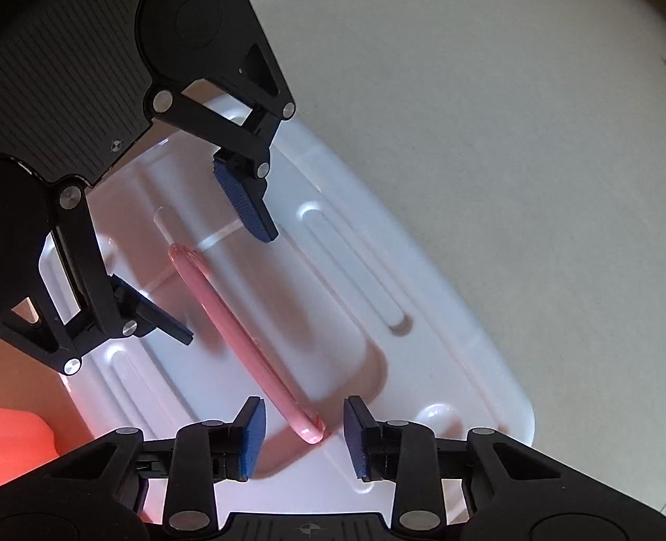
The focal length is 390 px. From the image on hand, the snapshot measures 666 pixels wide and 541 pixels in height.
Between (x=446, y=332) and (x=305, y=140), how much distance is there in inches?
5.25

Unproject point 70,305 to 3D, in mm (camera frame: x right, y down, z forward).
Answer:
(-139, 15, 174)

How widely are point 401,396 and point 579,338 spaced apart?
130 millimetres

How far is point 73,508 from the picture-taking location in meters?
0.046

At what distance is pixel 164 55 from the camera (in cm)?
9.4

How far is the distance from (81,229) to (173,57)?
57 mm

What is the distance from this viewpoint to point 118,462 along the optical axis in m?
0.066

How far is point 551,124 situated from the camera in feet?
0.860

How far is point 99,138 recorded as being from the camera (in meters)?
0.090

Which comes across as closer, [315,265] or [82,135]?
[82,135]

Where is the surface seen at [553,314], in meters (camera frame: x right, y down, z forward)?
(0.137, 0.023, 0.214)

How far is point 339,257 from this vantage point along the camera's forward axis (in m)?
0.204

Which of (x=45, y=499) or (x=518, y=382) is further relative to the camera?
(x=518, y=382)

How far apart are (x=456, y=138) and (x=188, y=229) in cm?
17.9

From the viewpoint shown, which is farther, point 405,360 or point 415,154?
point 415,154

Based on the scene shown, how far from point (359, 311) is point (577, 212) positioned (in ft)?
0.586

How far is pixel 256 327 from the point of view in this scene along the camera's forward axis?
7.55 inches

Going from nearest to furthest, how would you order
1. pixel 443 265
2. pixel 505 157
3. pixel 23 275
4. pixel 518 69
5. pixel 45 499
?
pixel 45 499 < pixel 23 275 < pixel 443 265 < pixel 505 157 < pixel 518 69

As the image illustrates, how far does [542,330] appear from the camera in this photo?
21.0cm

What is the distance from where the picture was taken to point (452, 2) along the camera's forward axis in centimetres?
30.1

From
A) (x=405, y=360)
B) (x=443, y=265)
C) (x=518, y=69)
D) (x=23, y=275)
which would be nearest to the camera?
(x=23, y=275)

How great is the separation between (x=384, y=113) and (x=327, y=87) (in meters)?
0.042

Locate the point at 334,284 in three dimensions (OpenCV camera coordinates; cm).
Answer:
(0.1, 0.7, 20.1)
